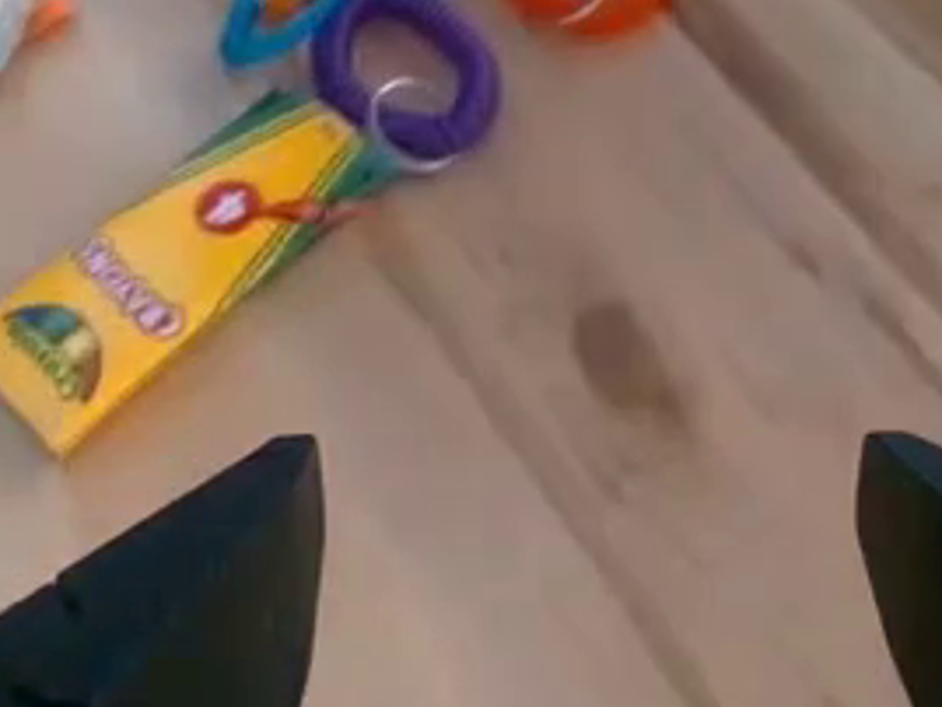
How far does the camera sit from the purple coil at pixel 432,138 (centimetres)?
That's 26.9cm.

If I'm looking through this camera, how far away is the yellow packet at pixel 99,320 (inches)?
Looks like 9.4in.

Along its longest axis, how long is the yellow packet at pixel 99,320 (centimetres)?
around 9.6cm

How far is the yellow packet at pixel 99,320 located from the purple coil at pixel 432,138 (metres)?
approx 0.086m

